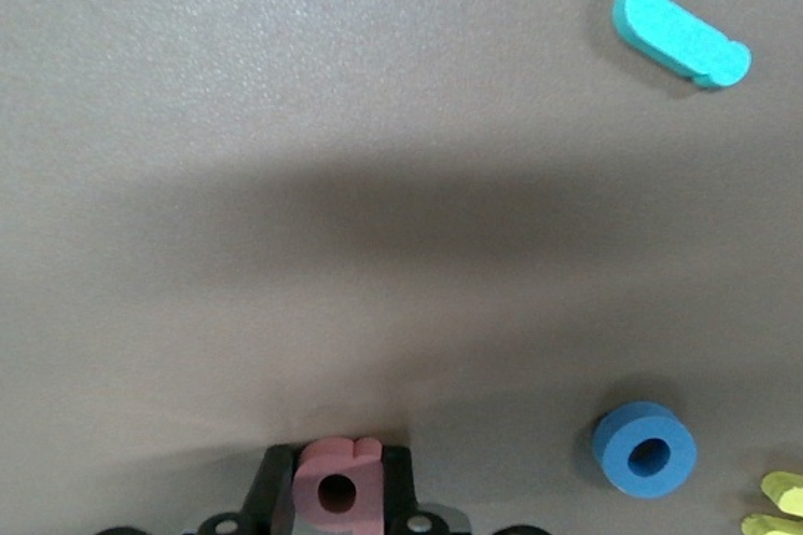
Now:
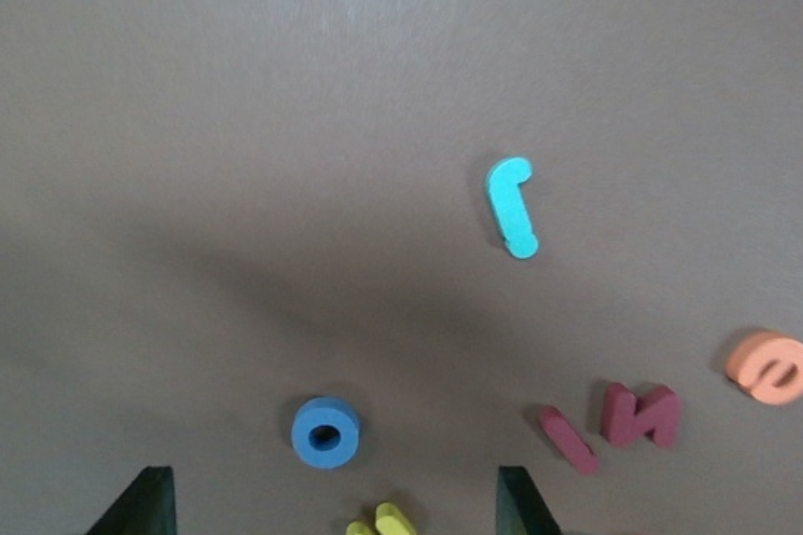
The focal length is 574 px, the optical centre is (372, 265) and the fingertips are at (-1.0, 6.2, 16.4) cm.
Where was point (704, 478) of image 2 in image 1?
out of view
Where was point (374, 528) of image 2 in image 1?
[779, 513]
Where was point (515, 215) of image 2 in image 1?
[691, 35]
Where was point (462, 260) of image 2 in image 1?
[657, 143]
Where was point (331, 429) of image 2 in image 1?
[651, 443]
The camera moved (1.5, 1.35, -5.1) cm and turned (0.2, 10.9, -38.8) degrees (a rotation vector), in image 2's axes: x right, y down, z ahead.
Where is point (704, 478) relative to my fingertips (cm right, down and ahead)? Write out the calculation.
In image 1: out of view, so can't triangulate
Estimated depth ≈ 22.0 cm
Right of the camera ≈ 12.9 cm
Down from the camera ≈ 8.3 cm
From the fingertips = (right, down, depth) - fingertips = (12.9, 8.3, 22.0) - (-1.0, 6.2, 16.4) = (13.9, 2.1, 5.6) cm
Between the fingers? no
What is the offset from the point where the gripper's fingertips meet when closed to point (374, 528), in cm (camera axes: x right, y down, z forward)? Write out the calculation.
In image 1: (779, 513)
Lens distortion: small
Without the rotation = (779, 513) rotated by (-0.2, -10.9, 38.8) degrees = (423, 649)
Disparity in y = 649 - 528 = 121 px
Pixels from centre = 649 - 265 = 384 px
Depth = (focal length × move down - pixels from centre × move ahead) / disparity = (574 × 1.35 - 384 × (-5.1)) / 121 = (774.9 - (-1958.4)) / 121 = 2733.3 / 121 = 22.6 cm
Right of the camera = (x - centre x) × depth / focal length = (374 - 372) × 22.6 / 574 = 0.1 cm
Down from the camera = (y - centre y) × depth / focal length = (528 - 265) × 22.6 / 574 = 10.4 cm
From the fingertips = (right, down, depth) - fingertips = (0.1, 10.4, 22.6) - (-1.0, 6.2, 16.4) = (1.1, 4.2, 6.2) cm
Between the fingers? no
